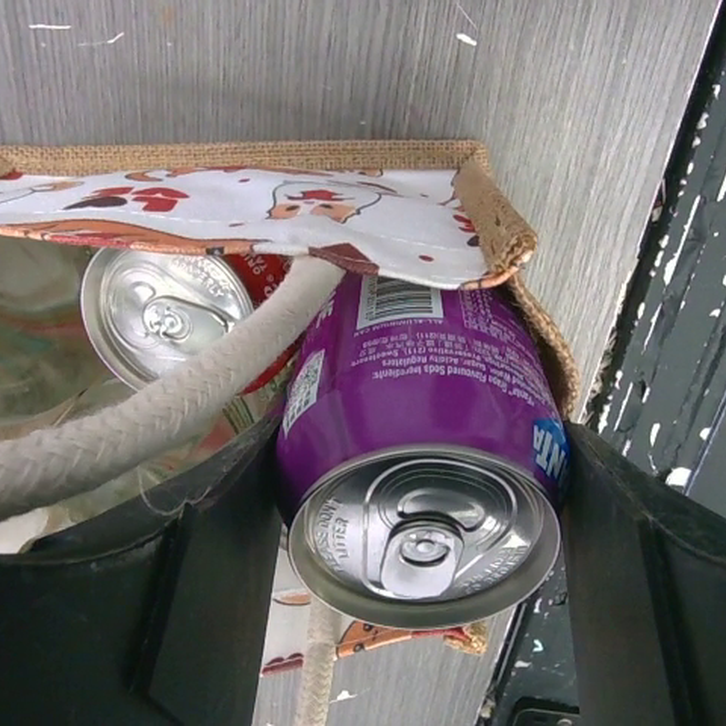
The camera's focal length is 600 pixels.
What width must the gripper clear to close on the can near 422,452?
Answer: 5.8 cm
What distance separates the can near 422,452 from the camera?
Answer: 10.3 cm
